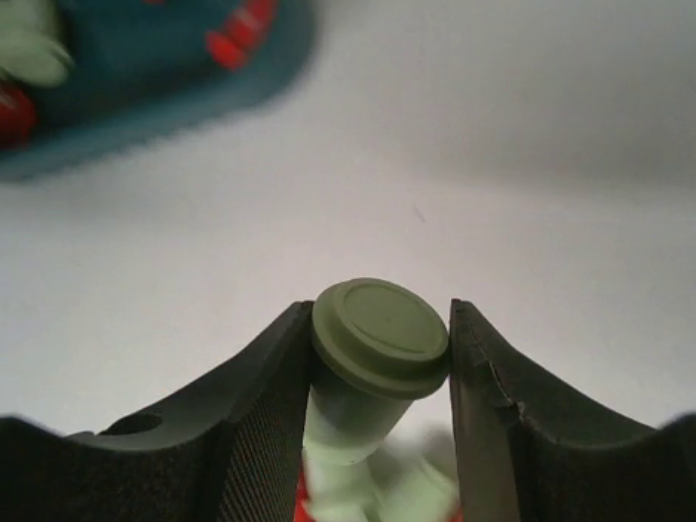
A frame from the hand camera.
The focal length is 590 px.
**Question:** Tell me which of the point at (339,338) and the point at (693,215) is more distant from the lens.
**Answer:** point at (693,215)

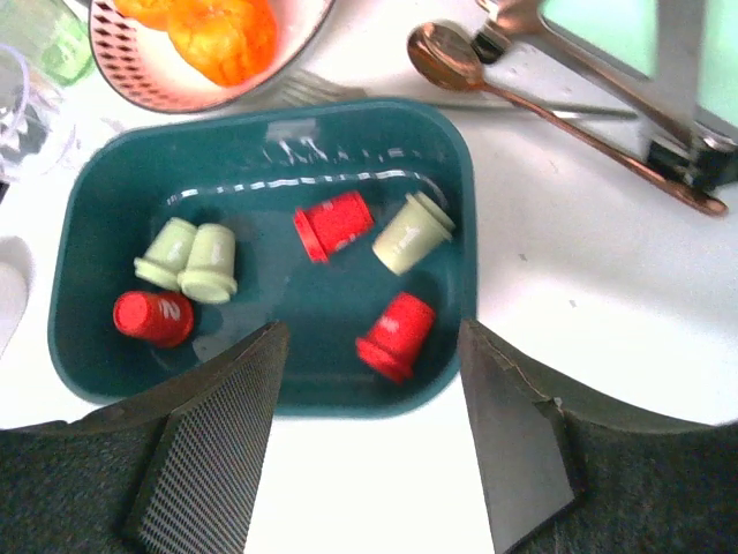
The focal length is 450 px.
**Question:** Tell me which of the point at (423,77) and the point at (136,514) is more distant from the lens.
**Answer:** point at (423,77)

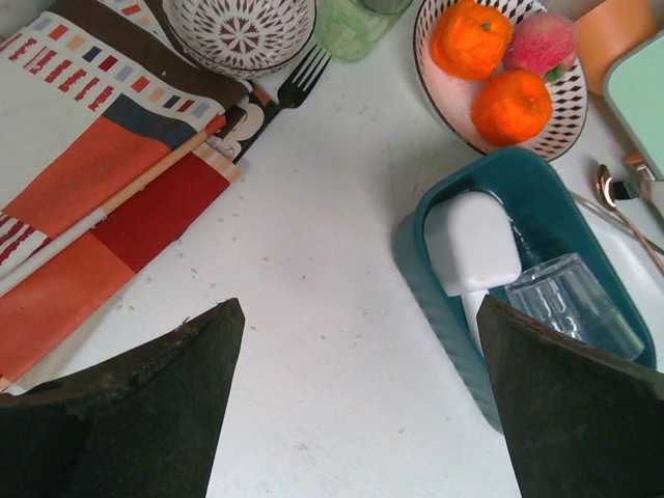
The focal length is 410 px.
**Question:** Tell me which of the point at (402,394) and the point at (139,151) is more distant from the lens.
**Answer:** point at (402,394)

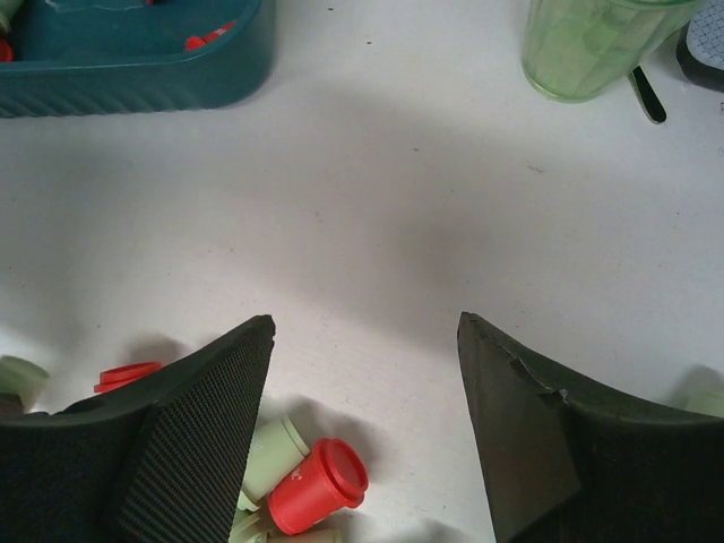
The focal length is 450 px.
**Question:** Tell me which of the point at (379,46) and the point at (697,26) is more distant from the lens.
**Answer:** point at (379,46)

